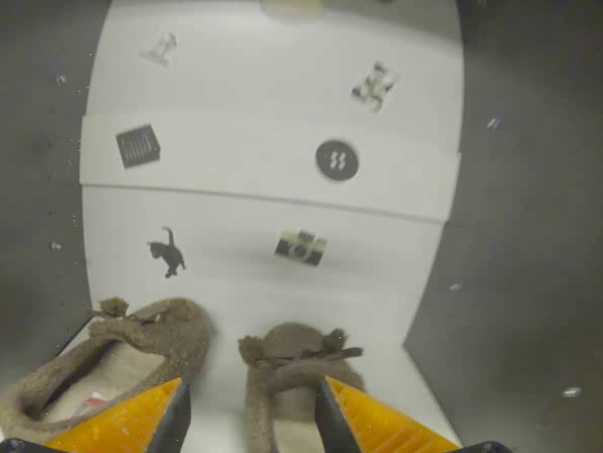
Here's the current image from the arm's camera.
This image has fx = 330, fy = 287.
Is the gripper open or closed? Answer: It is open.
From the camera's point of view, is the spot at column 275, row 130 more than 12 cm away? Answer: Yep.
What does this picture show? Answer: A gripper with orange fingers is over a pair of fuzzy brown slippers on a white surface decorated with small dark pictures, including a cat and a camera.
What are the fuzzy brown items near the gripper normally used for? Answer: Keeping feet warm indoors.
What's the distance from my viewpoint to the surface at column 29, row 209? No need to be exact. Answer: 18 cm.
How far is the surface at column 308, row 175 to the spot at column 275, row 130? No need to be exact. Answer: 5 cm.
